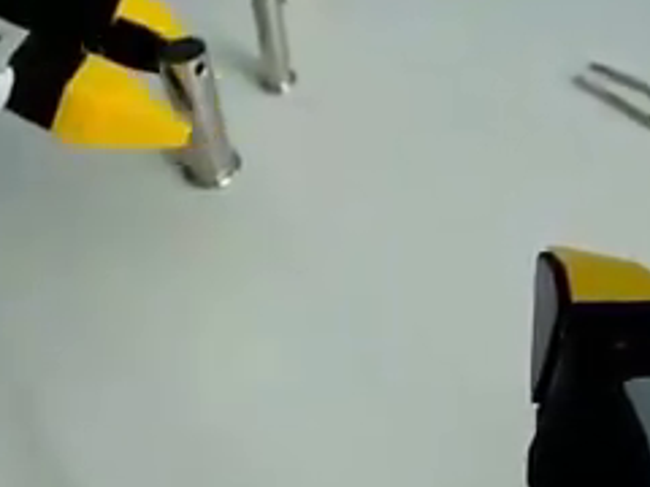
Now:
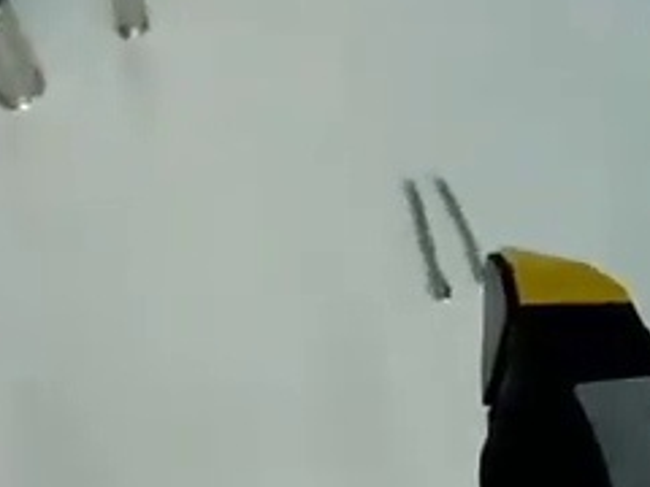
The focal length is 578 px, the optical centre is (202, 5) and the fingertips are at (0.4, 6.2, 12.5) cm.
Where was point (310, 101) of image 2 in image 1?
[460, 67]
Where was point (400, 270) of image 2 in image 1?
[614, 127]
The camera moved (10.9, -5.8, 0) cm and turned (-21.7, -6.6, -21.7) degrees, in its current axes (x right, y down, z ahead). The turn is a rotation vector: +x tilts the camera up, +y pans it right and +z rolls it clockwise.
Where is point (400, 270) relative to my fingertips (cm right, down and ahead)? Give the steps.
In image 1: (614, 127)
Lens distortion: too large to triangulate
Depth ~ 20.3 cm
Right of the camera ~ 7.9 cm
Down from the camera ~ 10.6 cm
From the fingertips = (right, down, depth) - fingertips = (7.9, 10.6, 20.3) - (0.4, 6.2, 12.5) = (7.5, 4.4, 7.8) cm
Would the fingertips close on that exact spot? no
